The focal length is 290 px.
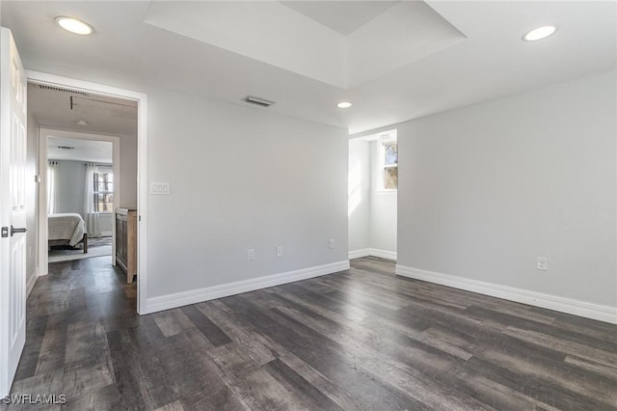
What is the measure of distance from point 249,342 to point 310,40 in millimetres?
2566

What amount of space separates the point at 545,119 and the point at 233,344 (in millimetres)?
3530

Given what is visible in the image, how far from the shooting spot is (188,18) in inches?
78.0

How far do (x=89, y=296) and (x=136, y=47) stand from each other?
8.93ft

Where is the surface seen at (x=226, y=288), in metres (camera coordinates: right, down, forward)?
(-0.93, 0.94, 3.30)

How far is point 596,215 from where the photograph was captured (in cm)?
264

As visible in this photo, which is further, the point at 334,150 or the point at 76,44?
the point at 334,150

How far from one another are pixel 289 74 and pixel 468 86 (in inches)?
68.2

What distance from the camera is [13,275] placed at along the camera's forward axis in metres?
1.74

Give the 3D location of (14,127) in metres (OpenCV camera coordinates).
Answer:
(-1.73, -0.46, 1.73)

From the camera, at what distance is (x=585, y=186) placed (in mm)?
2693

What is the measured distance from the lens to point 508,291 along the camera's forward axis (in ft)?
10.3

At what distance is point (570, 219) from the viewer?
2.78 meters

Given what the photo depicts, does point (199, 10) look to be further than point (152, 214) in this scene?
No

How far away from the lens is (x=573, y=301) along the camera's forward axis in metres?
2.75

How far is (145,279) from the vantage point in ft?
9.20

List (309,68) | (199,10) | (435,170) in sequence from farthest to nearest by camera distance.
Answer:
(435,170) → (309,68) → (199,10)

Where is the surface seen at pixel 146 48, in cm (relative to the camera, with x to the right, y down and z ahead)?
(-118, -114, 213)

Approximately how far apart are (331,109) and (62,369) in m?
3.36

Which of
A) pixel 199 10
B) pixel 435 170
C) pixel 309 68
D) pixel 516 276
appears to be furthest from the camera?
pixel 435 170

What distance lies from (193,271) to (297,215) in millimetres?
1495

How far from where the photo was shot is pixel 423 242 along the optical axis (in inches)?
156

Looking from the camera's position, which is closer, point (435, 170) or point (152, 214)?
point (152, 214)
